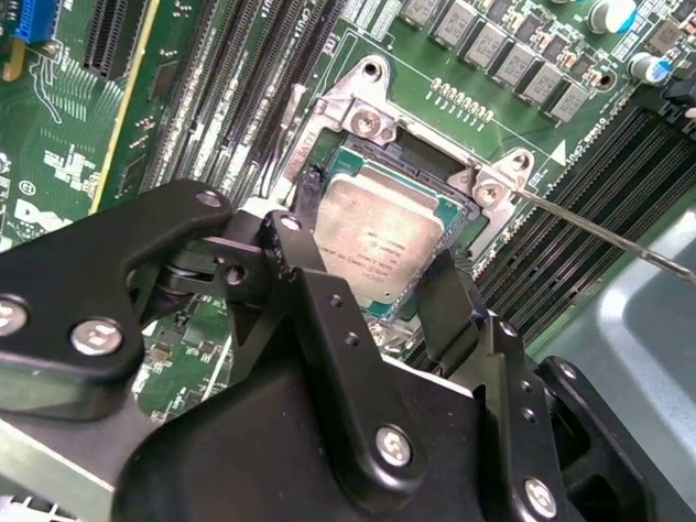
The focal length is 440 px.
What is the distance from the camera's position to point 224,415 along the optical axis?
0.205 ft

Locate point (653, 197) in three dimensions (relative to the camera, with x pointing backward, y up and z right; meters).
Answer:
(-0.145, 0.021, 0.103)

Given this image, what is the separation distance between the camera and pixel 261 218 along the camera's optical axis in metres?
0.121

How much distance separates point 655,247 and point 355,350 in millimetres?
139

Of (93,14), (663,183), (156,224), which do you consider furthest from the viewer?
(663,183)

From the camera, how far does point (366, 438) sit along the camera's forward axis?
0.061 m

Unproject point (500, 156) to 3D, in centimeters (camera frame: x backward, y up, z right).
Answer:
(-13.9, 3.3, 4.9)

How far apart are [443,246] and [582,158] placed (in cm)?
5.2

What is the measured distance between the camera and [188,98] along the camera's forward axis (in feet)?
0.419

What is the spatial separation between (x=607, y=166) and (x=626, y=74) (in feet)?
0.092

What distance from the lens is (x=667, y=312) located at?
0.486ft

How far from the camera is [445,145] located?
0.134m

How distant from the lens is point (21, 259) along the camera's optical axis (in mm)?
67

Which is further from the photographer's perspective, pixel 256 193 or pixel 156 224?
pixel 256 193

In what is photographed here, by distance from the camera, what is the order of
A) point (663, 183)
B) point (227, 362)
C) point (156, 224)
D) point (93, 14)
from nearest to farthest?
point (156, 224), point (93, 14), point (663, 183), point (227, 362)

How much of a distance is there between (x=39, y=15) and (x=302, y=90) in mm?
70

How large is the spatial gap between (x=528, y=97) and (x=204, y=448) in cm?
12.3

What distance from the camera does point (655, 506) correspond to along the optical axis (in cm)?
8.4

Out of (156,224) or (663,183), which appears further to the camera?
(663,183)

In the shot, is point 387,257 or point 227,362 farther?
point 227,362

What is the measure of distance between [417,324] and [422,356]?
1.7 centimetres

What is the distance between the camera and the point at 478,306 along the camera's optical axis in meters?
0.126

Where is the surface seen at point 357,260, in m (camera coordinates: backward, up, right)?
(-0.147, 0.000, 0.003)
